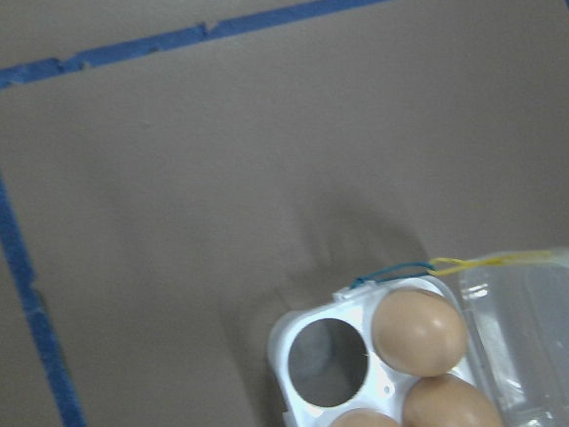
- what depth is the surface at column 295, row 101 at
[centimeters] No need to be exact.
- 27 centimeters
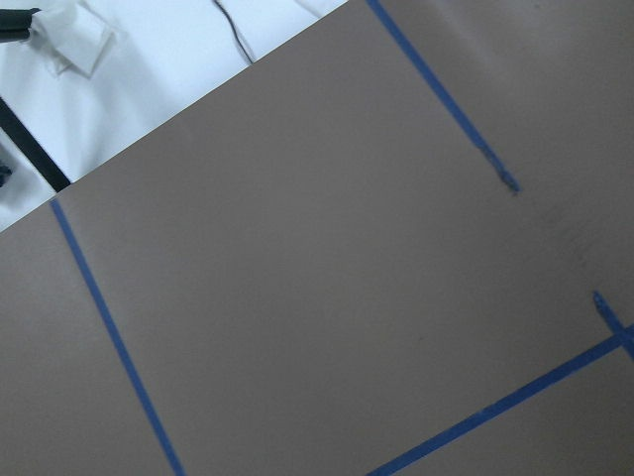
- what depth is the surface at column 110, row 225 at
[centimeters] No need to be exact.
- 48 centimeters
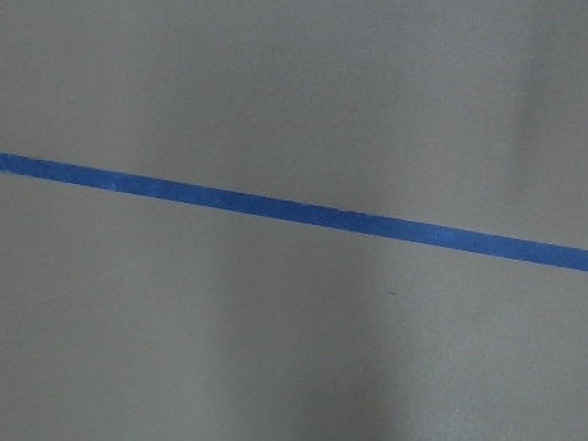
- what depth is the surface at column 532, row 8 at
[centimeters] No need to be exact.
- 26 centimeters
